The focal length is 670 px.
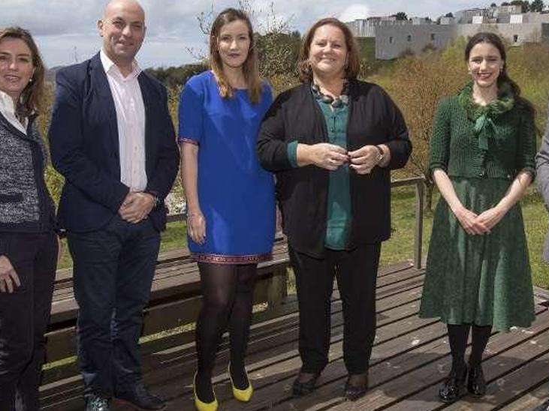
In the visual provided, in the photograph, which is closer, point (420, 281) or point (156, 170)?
point (156, 170)

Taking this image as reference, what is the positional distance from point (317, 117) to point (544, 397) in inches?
78.4

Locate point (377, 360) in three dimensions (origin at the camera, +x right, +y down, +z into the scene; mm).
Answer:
(649, 977, 4169)

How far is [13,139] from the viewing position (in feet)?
9.23

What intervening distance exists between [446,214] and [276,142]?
99cm

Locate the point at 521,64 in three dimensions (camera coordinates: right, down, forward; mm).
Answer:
(15422, -8836, 40957)

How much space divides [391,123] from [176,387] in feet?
6.28

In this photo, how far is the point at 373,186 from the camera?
3.26m

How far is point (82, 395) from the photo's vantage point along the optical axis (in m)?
3.74

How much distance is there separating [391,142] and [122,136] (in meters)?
1.29

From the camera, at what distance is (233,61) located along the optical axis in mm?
3121

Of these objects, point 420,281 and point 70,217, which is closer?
point 70,217

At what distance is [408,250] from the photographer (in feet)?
75.8

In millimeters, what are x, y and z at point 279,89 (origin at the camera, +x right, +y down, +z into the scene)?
(196, -4136, 23729)

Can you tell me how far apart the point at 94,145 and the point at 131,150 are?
6.7 inches

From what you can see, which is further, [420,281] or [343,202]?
[420,281]

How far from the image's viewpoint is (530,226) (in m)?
26.2

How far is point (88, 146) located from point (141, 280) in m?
0.73

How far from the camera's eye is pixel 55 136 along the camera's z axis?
3023 millimetres

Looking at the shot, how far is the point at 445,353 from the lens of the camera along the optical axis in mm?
4241

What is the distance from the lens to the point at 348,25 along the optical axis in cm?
343
